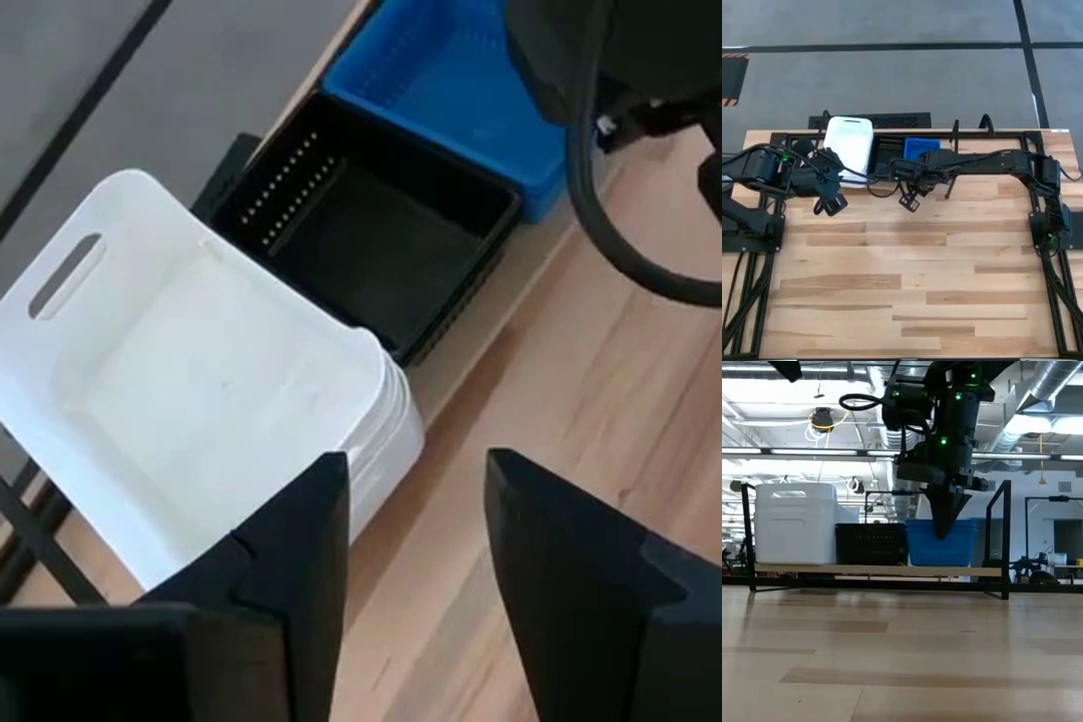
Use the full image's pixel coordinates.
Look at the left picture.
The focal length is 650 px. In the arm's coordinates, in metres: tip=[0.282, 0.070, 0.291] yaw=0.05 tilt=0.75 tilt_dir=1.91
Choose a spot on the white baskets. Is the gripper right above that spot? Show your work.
White baskets: pixel (189, 382)
Going straight down, the gripper lands at: (509, 576)
Offset right in the picture ≈ -0.167 m
Offset up in the picture ≈ 0.106 m
Picture right, in the arm's axes = (cos(yaw), sin(yaw)) = (cos(0.05), sin(0.05)) = (0.999, 0.050)
Picture up, in the arm's axes = (-sin(yaw), cos(yaw)) = (-0.050, 0.999)
Move = offset right × picture right + offset up × picture up = -0.167 × (0.999, 0.050) + 0.106 × (-0.050, 0.999) = (-0.172, 0.098) m
Target = tip + move = (0.282, 0.070) + (-0.172, 0.098) = (0.110, 0.168) m
Distance to move = √((-0.172)² + 0.098²) = 0.198 m
Lined up (within 0.02 m)? 0.198 ≥ 0.02, so no
